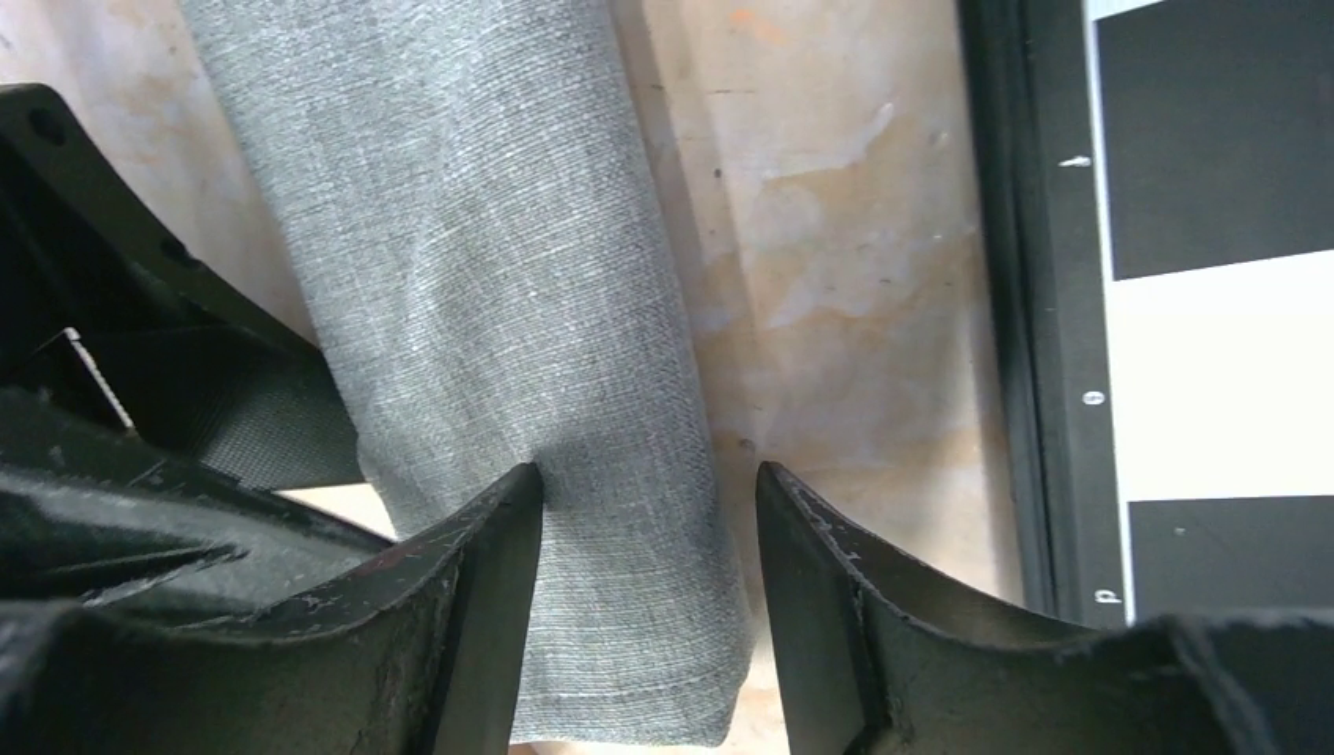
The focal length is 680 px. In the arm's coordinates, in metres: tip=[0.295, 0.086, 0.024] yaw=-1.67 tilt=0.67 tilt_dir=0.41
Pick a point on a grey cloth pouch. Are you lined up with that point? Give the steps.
Grey cloth pouch: pixel (433, 117)
Spot straight below the gripper: (649, 475)
Gap right in the picture: about -0.040 m
Gap up in the picture: about 0.073 m
Picture right, in the arm's axes = (cos(yaw), sin(yaw)) = (cos(-1.67), sin(-1.67)) = (-0.099, -0.995)
Picture up, in the arm's axes = (-sin(yaw), cos(yaw)) = (0.995, -0.099)
Move = gap right * picture right + gap up * picture up = -0.040 * (-0.099, -0.995) + 0.073 * (0.995, -0.099) = (0.077, 0.033) m
Goal = tip + move = (0.295, 0.086) + (0.077, 0.033) = (0.372, 0.119) m
Distance to move = sqrt(0.077^2 + 0.033^2) = 0.084 m
Lined up (within 0.02 m)? 0.084 >= 0.02, so no
